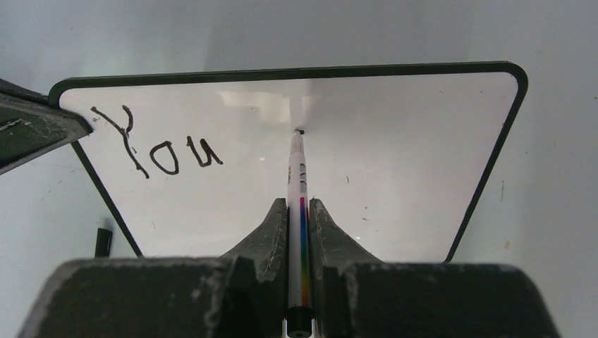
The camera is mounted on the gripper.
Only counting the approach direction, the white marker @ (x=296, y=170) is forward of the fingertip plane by 2.2 cm.
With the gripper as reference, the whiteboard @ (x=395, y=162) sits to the right.
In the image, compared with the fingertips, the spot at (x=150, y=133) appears higher.
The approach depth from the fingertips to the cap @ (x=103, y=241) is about 6.7 cm.
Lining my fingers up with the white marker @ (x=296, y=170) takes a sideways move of 0.2 cm left.
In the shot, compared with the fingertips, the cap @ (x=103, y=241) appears lower.
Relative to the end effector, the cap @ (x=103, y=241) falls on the left.
